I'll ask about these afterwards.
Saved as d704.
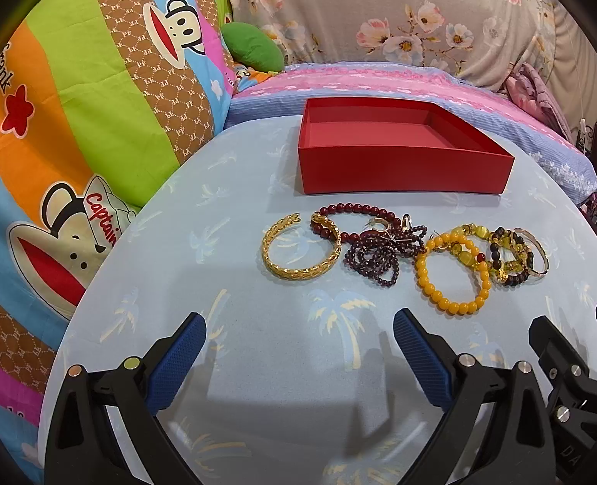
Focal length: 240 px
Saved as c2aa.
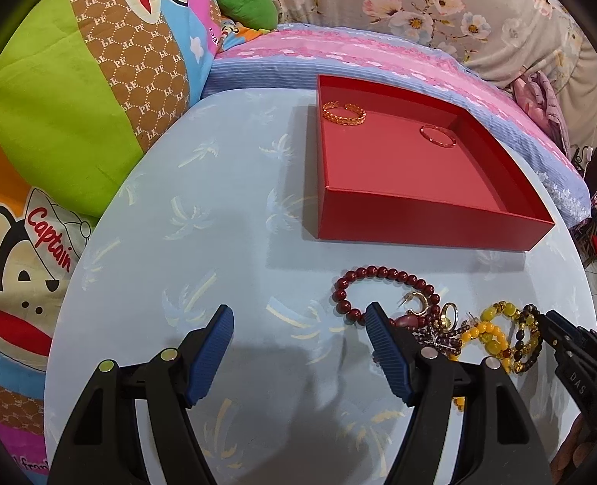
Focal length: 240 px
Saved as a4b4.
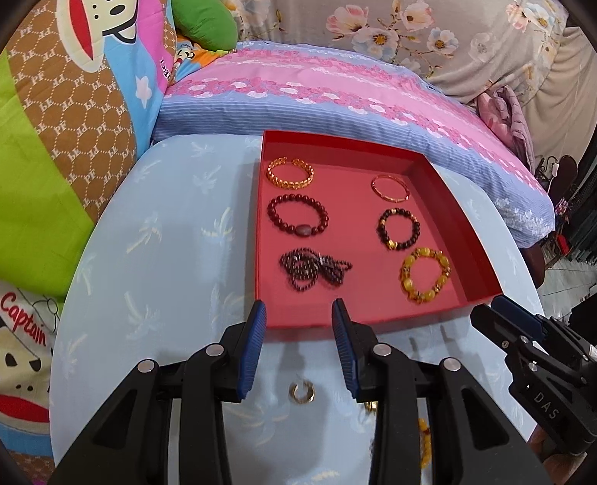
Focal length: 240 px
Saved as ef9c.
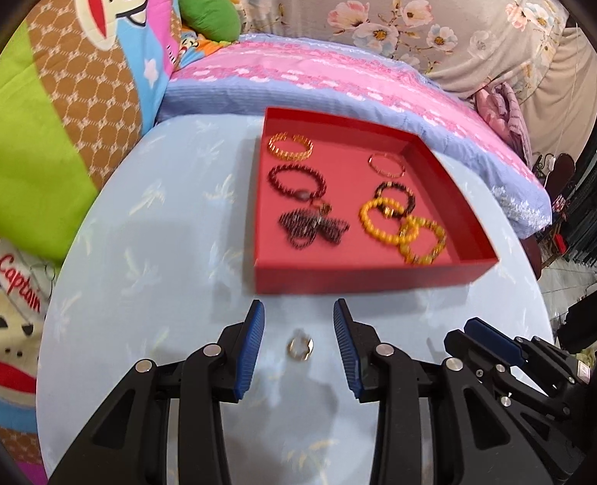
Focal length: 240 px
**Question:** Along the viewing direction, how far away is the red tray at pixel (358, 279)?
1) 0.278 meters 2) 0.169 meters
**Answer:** 2

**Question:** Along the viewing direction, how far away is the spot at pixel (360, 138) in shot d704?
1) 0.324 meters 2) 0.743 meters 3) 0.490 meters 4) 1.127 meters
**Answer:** 1

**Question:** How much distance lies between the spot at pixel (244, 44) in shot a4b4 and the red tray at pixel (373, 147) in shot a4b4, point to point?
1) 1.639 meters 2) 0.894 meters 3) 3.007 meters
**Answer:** 2

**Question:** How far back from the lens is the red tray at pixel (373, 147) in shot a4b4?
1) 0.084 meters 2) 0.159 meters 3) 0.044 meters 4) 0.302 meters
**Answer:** 4

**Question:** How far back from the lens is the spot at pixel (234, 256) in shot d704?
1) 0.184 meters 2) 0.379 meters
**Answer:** 1

